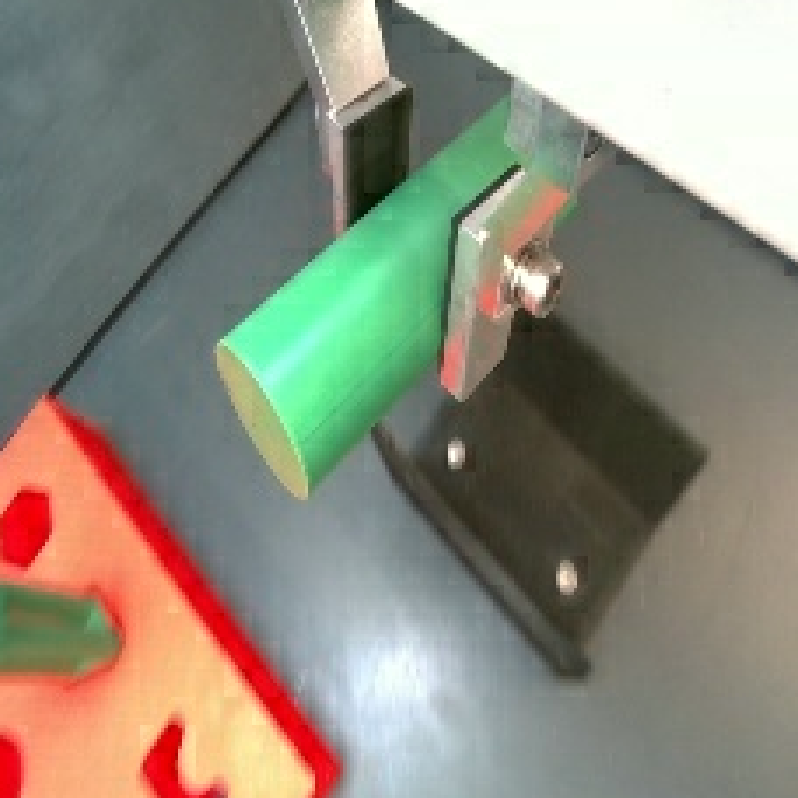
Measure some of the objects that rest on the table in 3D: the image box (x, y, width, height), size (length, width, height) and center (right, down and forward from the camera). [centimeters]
black metal bracket: [374, 315, 330, 361], [11.6, 10.7, 6.4], [6.9, 2.8, 27.8] cm

